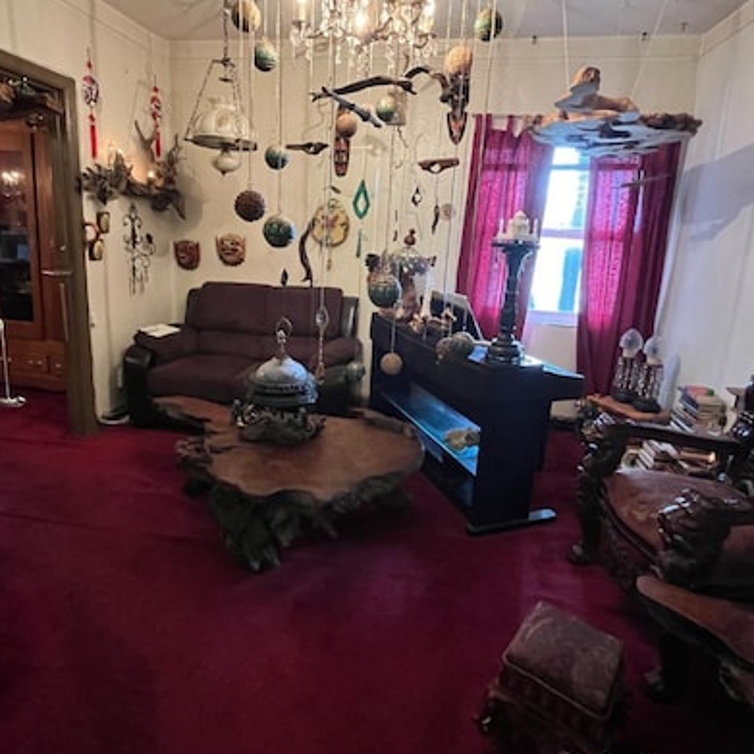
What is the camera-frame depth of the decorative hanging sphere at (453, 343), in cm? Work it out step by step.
Opposite edges: (436, 346), (475, 346)
Actual size across the view ≈ 19.7 cm
Size in pixels = 475 − 436 = 39 px
Focal length ≈ 500 px
Distance from the camera = focal length × actual size / size in pixels = 500 × 19.7 / 39 = 252.6 cm
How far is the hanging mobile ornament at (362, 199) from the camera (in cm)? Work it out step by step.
Opposite edges: (362, 179), (362, 219)
Actual size across the view ≈ 30.6 cm
Size in pixels = 219 − 179 = 40 px
Distance from the camera = focal length × actual size / size in pixels = 500 × 30.6 / 40 = 382.5 cm
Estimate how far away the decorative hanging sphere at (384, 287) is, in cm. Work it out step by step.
Opposite edges: (384, 271), (384, 309)
Actual size across the view ≈ 18.9 cm
Size in pixels = 309 − 271 = 38 px
Distance from the camera = focal length × actual size / size in pixels = 500 × 18.9 / 38 = 248.7 cm
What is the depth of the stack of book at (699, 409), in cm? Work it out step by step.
Opposite edges: (672, 410), (727, 410)
Actual size across the view ≈ 28.8 cm
Size in pixels = 727 − 672 = 55 px
Distance from the camera = focal length × actual size / size in pixels = 500 × 28.8 / 55 = 261.8 cm
